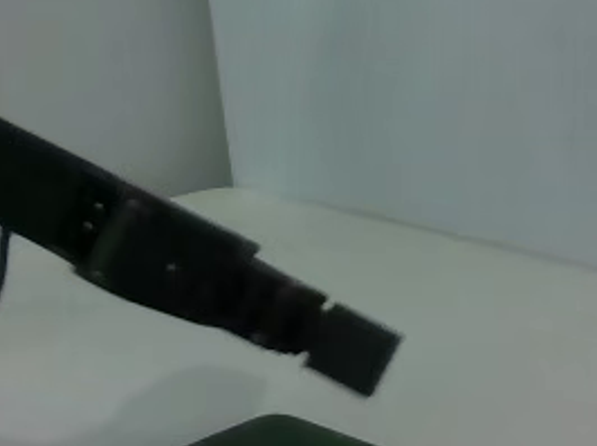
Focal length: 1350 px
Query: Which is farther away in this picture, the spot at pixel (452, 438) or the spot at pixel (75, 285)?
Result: The spot at pixel (75, 285)
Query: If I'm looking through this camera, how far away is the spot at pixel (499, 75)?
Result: About 28.3 inches
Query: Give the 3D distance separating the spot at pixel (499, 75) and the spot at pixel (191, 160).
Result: About 12.6 inches
